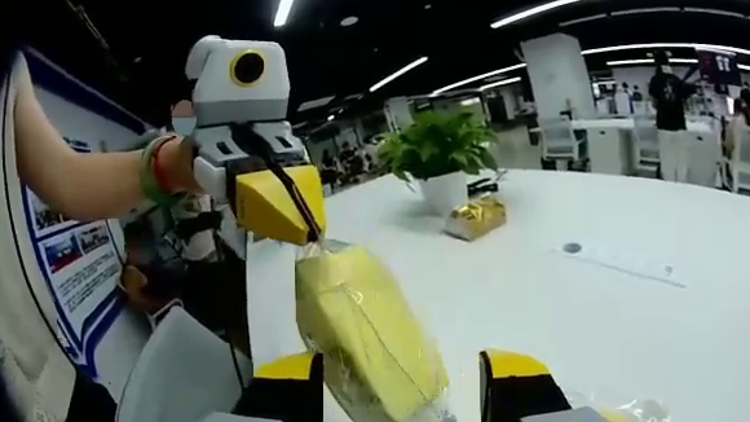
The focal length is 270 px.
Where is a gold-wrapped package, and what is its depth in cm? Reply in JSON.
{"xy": [471, 220], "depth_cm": 61.8}
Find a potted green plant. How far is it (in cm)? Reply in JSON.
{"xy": [442, 148], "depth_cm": 73.3}
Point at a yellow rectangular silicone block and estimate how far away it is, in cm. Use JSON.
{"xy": [385, 372], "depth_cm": 9.6}
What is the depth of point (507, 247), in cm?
55.1
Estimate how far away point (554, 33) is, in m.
3.53
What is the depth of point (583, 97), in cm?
374.8
